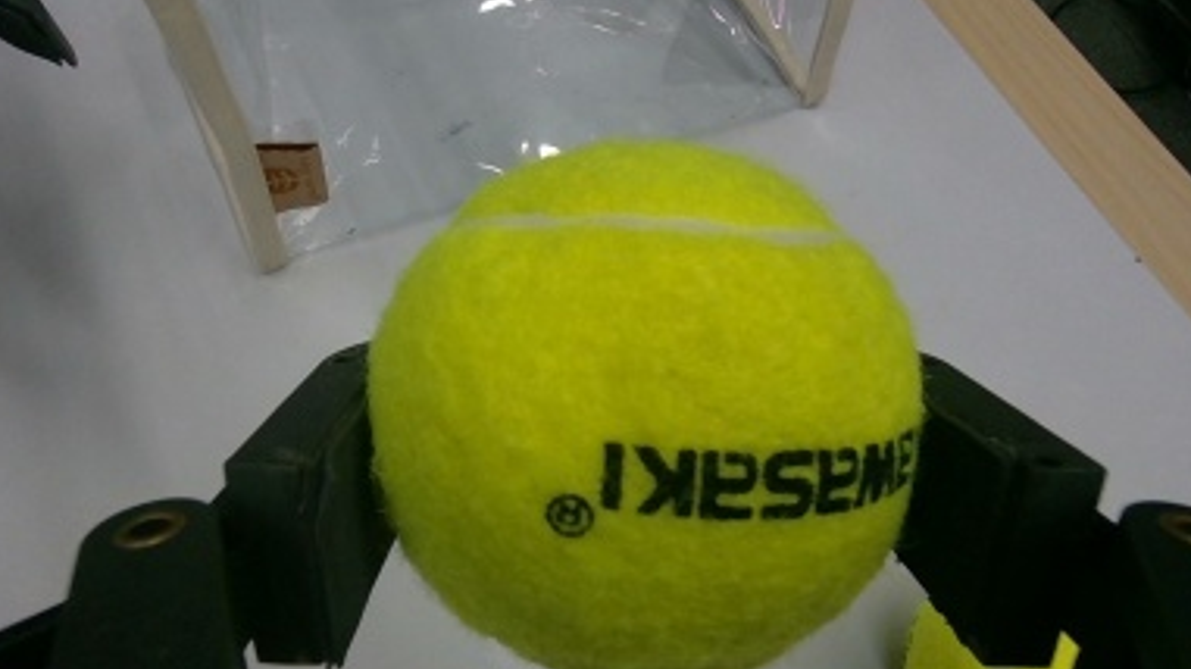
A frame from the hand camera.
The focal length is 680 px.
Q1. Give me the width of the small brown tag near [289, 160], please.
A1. About 1.7 centimeters.

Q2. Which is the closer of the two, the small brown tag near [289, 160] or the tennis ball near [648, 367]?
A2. The tennis ball.

